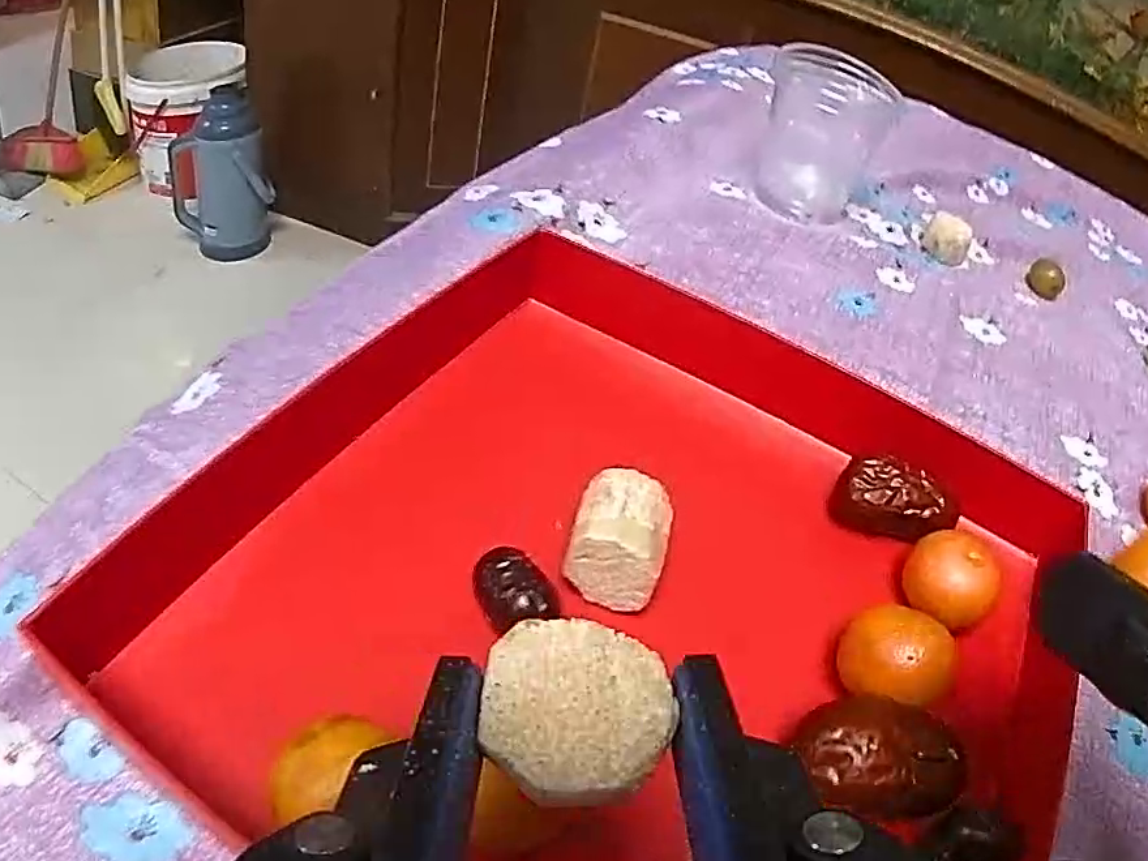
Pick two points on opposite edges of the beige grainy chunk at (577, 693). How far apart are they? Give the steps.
Real span: about 2.8 cm
Edge pixels: (577, 619), (577, 808)
Span in pixels = 808 - 619 = 189 px
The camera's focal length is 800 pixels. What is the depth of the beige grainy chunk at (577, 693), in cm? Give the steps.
Depth = focal length * real span / span in pixels = 800 * 2.8 / 189 = 11.9 cm
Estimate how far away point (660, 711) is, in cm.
11.2
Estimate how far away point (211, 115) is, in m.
1.363
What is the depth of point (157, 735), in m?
0.172
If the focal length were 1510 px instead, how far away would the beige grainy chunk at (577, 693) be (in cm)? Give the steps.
Depth = focal length * real span / span in pixels = 1510 * 2.8 / 189 = 22.4 cm
